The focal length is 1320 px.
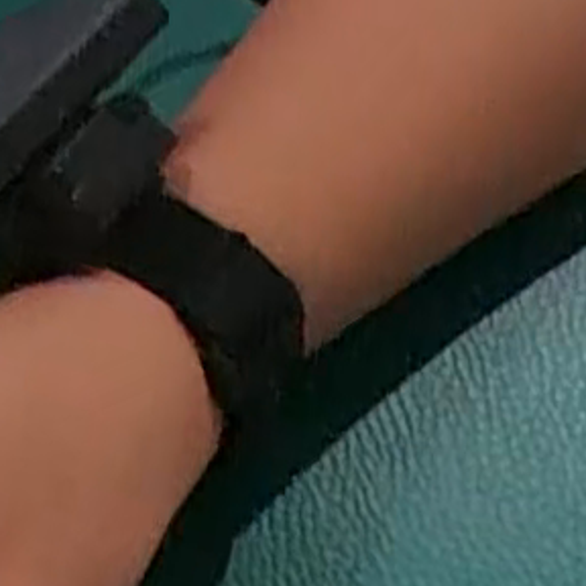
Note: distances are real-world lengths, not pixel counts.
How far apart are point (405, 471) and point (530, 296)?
57 mm

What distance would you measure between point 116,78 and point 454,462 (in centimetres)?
12.2

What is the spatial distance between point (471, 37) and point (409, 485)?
0.539 feet

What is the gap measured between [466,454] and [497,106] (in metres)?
0.161

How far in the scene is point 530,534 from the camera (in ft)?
0.986

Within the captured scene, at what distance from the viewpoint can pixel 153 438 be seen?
0.745 ft

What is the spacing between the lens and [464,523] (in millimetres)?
301

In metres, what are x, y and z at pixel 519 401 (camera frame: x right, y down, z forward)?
(0.053, 0.026, 0.315)

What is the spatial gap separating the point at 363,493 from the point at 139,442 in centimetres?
8.9

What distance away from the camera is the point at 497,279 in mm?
332

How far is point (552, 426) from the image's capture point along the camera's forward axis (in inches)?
12.32

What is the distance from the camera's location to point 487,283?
33.0 centimetres

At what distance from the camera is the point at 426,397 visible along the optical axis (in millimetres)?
314

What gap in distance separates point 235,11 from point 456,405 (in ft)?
0.439

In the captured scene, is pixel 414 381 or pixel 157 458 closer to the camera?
pixel 157 458

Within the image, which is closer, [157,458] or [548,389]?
[157,458]

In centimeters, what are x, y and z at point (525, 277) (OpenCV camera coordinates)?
(5.7, -0.4, 33.3)

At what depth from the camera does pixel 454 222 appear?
18.43 inches

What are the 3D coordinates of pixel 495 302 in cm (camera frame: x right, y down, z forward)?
(4.9, 0.2, 33.0)

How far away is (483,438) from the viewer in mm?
311
